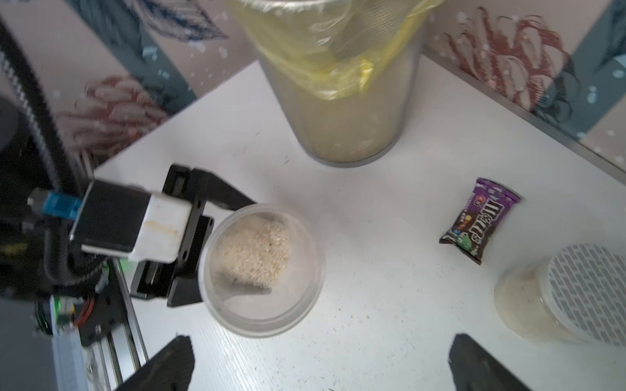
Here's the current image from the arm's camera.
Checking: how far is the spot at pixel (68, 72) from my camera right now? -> 529 mm
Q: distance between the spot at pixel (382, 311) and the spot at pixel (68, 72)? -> 704 mm
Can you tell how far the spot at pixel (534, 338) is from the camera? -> 298 mm
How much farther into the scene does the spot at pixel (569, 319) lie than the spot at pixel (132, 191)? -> 83 mm
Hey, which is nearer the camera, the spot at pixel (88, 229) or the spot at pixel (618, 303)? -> the spot at pixel (88, 229)
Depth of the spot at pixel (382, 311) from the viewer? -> 364 mm
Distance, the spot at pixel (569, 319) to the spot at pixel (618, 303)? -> 44 mm
